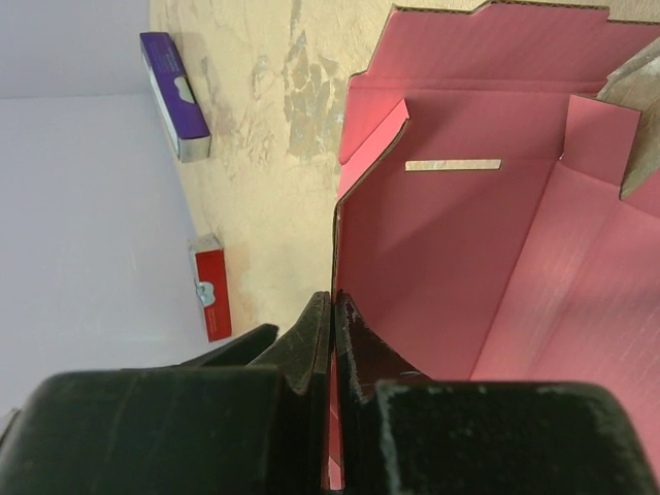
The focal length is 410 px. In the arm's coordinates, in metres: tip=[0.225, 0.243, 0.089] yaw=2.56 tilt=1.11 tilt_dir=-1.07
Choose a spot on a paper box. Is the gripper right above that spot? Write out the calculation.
Paper box: pixel (512, 272)
Spot straight below the gripper: (381, 288)
Gap right in the image ≈ 0.016 m
Gap up in the image ≈ 0.001 m
Image right, in the arm's axes = (cos(yaw), sin(yaw)) = (cos(2.56), sin(2.56)) = (-0.836, 0.549)
Image up, in the arm's axes = (-sin(yaw), cos(yaw)) = (-0.549, -0.836)
Move = gap right * image right + gap up * image up = 0.016 * (-0.836, 0.549) + 0.001 * (-0.549, -0.836) = (-0.014, 0.008) m
Goal = tip + move = (0.225, 0.243) + (-0.014, 0.008) = (0.211, 0.251) m
Distance to move = sqrt((-0.014)^2 + 0.008^2) = 0.016 m
Lined up (within 0.02 m)? 0.016 < 0.02, so yes
